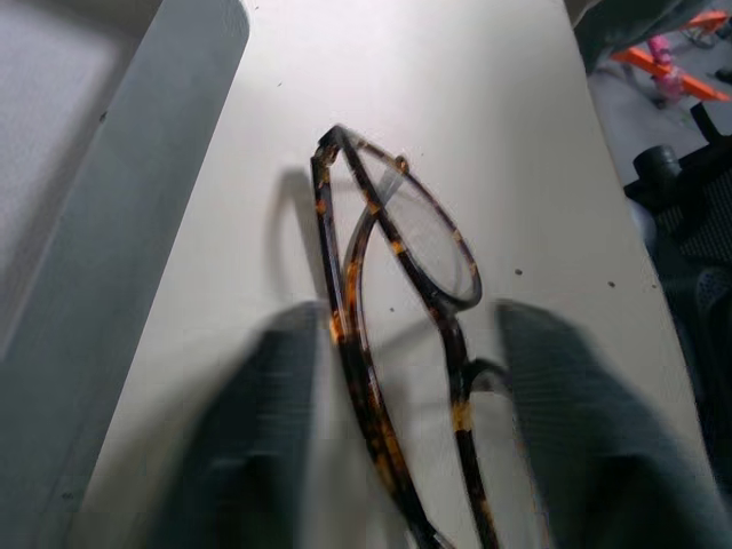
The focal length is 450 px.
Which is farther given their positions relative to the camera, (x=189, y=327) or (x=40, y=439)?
(x=189, y=327)

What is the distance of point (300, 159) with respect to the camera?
0.461ft

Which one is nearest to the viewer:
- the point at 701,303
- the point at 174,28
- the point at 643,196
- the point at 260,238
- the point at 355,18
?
the point at 174,28

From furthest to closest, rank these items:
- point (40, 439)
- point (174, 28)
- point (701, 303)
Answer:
1. point (701, 303)
2. point (174, 28)
3. point (40, 439)

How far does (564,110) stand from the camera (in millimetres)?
204

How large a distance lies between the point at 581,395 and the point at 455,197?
0.096 m

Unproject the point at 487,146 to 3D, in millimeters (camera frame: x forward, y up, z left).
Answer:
(174, 50, -47)

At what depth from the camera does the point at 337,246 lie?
129mm

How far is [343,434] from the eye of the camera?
0.109m

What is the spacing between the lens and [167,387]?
0.100 metres

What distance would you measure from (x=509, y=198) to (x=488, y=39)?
0.092 meters

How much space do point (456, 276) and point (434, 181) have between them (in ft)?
0.118

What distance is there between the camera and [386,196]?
145 millimetres

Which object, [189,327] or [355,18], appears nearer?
[189,327]

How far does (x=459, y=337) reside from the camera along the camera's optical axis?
4.99 inches

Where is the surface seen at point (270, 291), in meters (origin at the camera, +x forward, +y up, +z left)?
(0.119, -0.004, 0.025)

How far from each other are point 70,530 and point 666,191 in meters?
0.636

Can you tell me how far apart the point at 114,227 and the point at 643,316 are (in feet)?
0.550

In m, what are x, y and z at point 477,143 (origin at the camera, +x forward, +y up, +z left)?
(0.173, 0.051, -0.043)

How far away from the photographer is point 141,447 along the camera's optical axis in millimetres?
92

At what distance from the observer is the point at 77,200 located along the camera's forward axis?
2.83 inches

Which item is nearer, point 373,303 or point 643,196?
point 373,303
